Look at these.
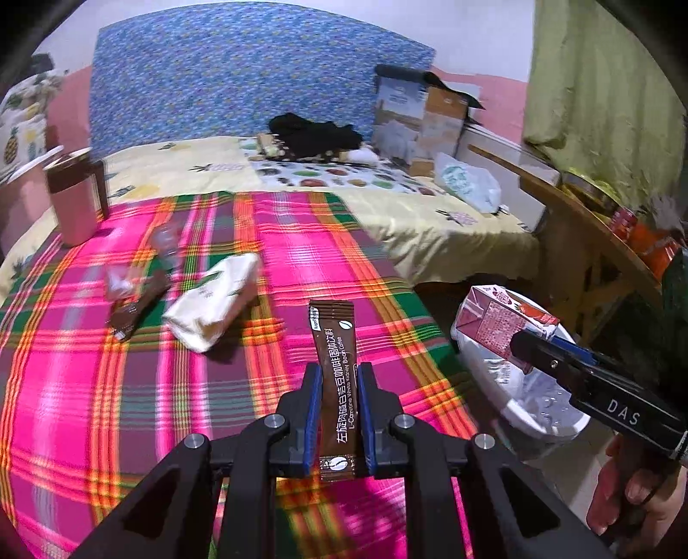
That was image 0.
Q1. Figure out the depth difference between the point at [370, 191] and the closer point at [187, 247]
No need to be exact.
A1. 510 mm

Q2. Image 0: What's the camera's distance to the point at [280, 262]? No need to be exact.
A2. 294 mm

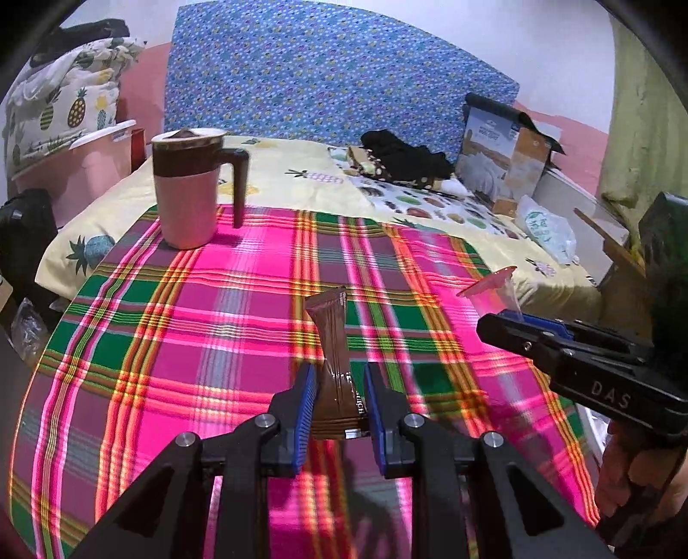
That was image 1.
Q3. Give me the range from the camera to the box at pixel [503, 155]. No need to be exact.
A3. 929 mm

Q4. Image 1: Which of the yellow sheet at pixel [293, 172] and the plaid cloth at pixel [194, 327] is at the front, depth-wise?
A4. The plaid cloth

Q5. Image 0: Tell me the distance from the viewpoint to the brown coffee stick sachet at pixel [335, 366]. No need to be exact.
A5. 114 mm

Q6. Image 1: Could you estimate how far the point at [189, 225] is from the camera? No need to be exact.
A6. 259 mm

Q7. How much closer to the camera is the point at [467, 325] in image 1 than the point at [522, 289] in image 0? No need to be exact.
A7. 741 mm

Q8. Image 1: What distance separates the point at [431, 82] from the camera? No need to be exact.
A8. 970 mm

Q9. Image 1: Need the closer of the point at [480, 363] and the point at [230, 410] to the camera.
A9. The point at [230, 410]

